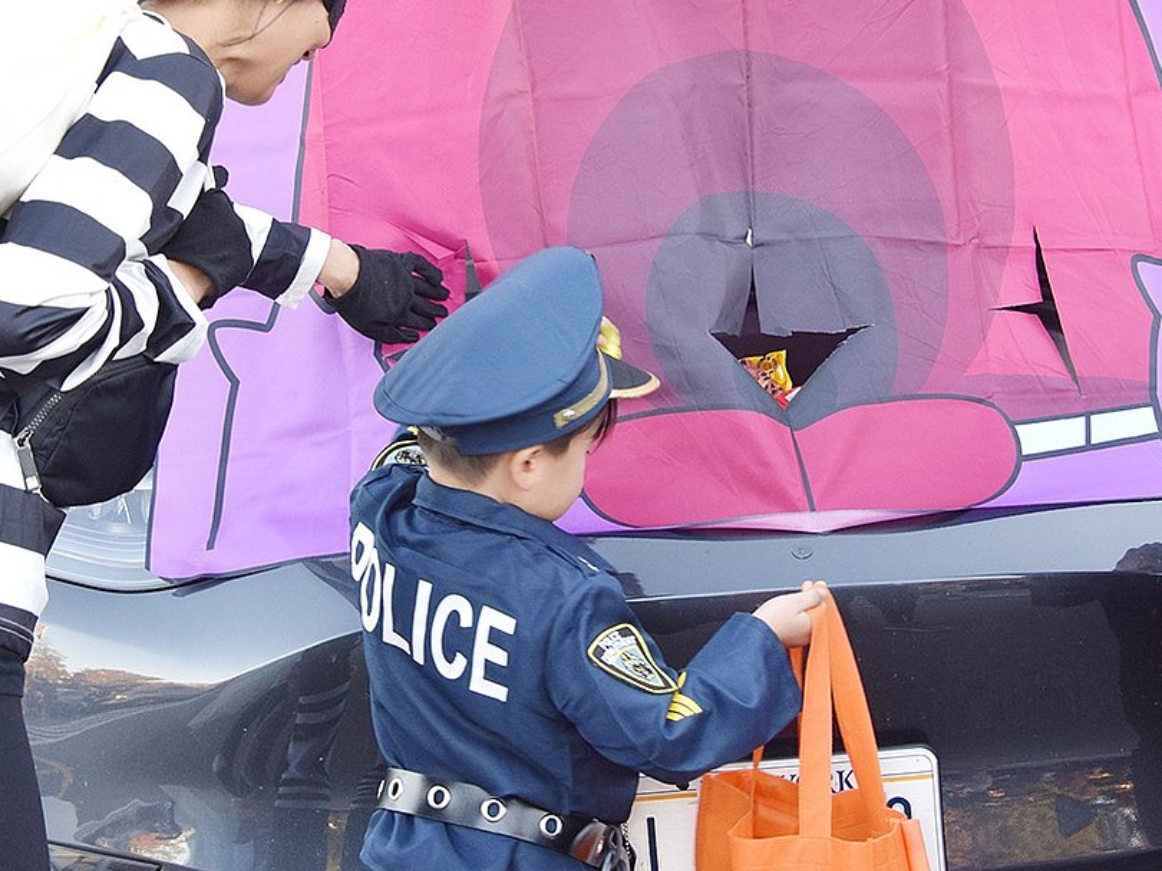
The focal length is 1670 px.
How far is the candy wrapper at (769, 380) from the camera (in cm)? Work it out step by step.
Endpoints: (766, 352), (783, 407)
Physical size ≈ 9.1 cm
Apparent size = sqrt((783 - 766)^2 + (407 - 352)^2) = 58 px
Distance = focal length * physical size / apparent size = 1670 * 9.1 / 58 = 262.0 cm
